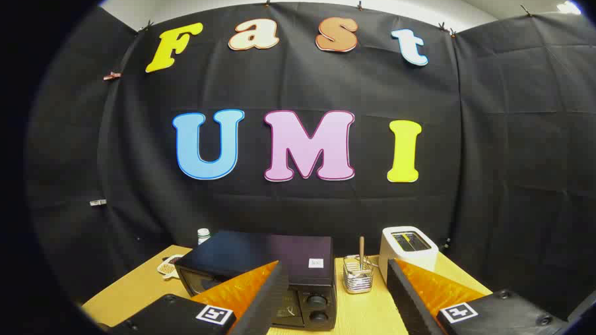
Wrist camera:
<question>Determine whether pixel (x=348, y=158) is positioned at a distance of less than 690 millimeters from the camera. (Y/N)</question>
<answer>N.</answer>
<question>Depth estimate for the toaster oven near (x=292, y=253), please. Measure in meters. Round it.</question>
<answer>Approximately 0.44 meters.</answer>
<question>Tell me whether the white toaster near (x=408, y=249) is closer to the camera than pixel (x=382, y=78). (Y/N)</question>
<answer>Y.</answer>
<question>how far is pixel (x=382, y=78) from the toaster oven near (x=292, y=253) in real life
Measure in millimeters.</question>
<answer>Approximately 901 millimeters.</answer>
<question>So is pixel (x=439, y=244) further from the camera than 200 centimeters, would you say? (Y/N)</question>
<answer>N.</answer>
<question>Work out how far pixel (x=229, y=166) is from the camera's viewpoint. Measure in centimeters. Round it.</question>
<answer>Approximately 86 centimeters.</answer>
